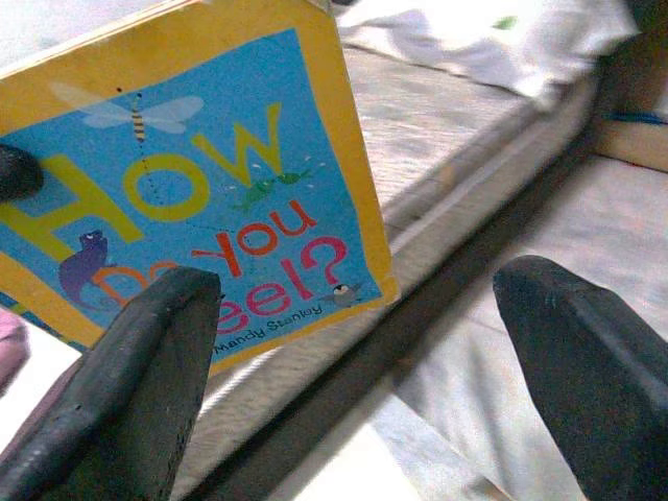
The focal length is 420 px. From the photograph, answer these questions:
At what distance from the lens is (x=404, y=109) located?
35.84 inches

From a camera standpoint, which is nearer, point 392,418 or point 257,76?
point 257,76

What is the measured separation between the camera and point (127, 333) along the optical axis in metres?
0.067

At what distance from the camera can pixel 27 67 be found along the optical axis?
125 millimetres

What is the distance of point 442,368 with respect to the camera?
0.913m

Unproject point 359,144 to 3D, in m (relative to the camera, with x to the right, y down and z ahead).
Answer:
(0.010, -0.040, 0.169)

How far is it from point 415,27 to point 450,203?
52.0 centimetres

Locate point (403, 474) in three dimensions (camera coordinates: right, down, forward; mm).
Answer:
(128, 418, 776)

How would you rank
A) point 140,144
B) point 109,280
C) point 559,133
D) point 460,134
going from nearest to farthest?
point 140,144 < point 109,280 < point 460,134 < point 559,133

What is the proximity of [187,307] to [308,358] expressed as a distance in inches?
24.14

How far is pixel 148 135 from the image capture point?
145 millimetres

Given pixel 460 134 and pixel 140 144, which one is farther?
pixel 460 134

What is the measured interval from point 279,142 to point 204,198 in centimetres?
3.7

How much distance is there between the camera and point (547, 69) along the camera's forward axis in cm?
88.5

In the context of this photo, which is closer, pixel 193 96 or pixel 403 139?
pixel 193 96

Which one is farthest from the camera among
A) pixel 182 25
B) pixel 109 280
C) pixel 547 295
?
pixel 109 280

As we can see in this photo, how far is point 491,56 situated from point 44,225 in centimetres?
97.6

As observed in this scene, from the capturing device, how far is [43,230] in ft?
0.522

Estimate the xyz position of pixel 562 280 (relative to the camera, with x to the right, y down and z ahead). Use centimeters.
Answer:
(4.4, 0.7, 8.2)

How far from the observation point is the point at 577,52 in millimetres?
951

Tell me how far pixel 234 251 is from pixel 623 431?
0.510 ft

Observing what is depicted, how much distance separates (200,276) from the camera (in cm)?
8.8

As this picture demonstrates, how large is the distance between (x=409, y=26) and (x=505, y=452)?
965 mm
